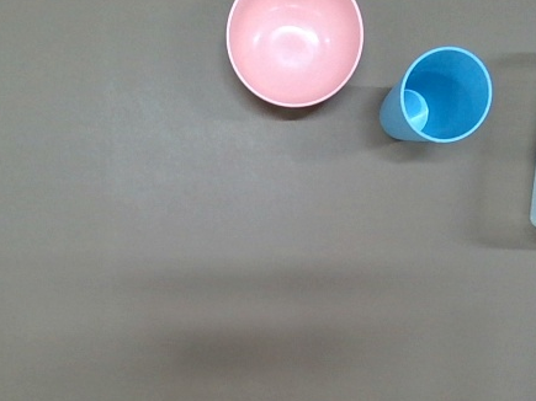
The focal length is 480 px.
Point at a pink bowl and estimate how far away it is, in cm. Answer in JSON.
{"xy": [295, 21], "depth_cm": 49.7}
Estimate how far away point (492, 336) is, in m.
0.565
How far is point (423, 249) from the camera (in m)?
0.550
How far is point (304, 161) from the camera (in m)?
0.535
